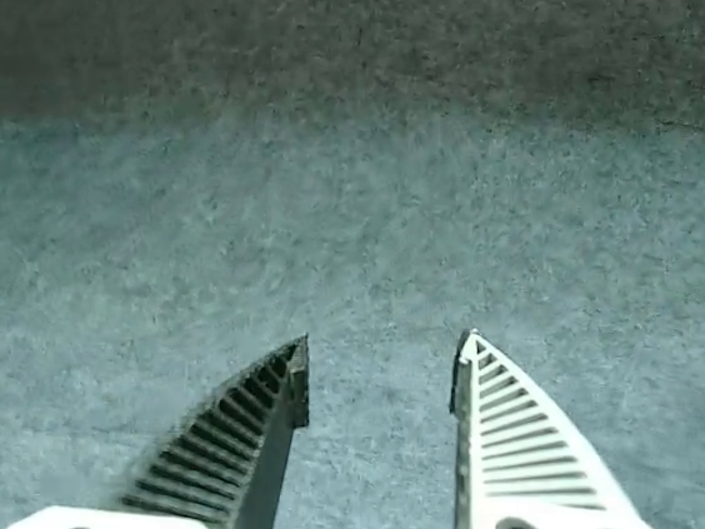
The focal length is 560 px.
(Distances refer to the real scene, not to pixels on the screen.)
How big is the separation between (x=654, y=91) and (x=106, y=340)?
34.4 cm

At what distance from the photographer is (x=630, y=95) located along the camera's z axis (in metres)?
0.340

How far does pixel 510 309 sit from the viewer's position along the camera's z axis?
1.014 ft

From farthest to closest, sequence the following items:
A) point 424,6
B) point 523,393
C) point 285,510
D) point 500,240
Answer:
1. point 424,6
2. point 500,240
3. point 285,510
4. point 523,393

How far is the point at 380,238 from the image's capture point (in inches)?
12.53

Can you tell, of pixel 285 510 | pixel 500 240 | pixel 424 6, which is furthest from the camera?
pixel 424 6

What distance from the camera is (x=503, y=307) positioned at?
30.9 centimetres

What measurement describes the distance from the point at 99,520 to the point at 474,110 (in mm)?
310

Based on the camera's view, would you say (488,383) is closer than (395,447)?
Yes

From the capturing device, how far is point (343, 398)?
0.297m

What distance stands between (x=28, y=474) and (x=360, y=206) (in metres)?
0.226

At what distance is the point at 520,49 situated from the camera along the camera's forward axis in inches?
13.64

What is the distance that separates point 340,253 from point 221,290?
0.226ft

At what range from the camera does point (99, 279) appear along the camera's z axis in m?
0.311

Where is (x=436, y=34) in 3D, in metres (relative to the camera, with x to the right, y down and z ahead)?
(0.051, -0.139, 0.349)

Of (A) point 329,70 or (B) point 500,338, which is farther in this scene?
(A) point 329,70

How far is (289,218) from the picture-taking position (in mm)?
321

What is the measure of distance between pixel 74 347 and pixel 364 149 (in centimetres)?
19.5

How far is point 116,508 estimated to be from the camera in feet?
0.256

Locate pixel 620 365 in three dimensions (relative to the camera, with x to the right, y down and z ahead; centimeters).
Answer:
(14.2, 5.4, 30.3)

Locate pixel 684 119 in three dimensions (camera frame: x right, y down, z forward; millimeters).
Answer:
(193, -84, 336)

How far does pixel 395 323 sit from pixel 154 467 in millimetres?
226

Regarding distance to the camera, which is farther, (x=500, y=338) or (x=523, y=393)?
(x=500, y=338)
